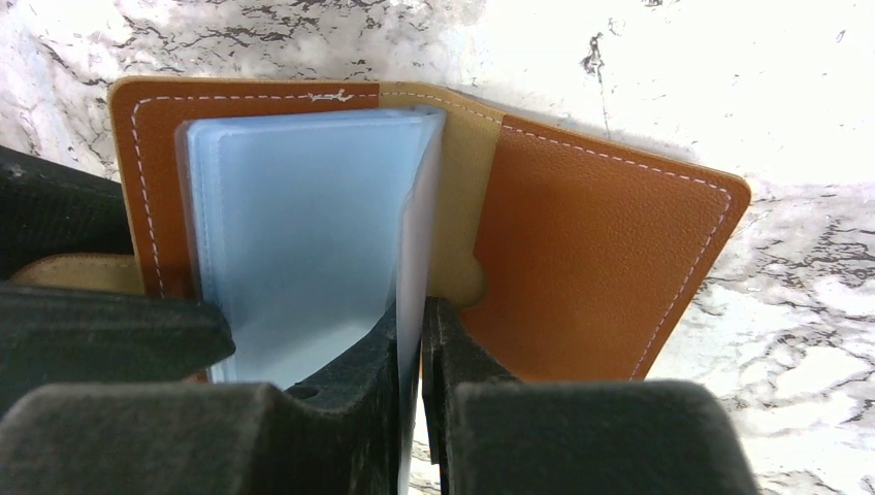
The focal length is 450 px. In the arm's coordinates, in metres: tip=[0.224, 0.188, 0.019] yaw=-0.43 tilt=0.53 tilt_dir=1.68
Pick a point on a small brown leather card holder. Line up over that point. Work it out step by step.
Small brown leather card holder: pixel (584, 226)
Spot straight below the gripper: (428, 293)
Gap right in the picture ≈ 0.049 m
Gap up in the picture ≈ 0.033 m
Picture right, in the arm's axes = (cos(yaw), sin(yaw)) = (cos(-0.43), sin(-0.43)) = (0.909, -0.417)
Picture up, in the arm's axes = (-sin(yaw), cos(yaw)) = (0.417, 0.909)
Move = gap right × picture right + gap up × picture up = 0.049 × (0.909, -0.417) + 0.033 × (0.417, 0.909) = (0.058, 0.010) m
Goal = tip + move = (0.224, 0.188) + (0.058, 0.010) = (0.282, 0.198) m
Distance to move = √(0.058² + 0.010²) = 0.059 m
Lined up to begin with (within 0.02 m)? 0.059 ≥ 0.02, so no
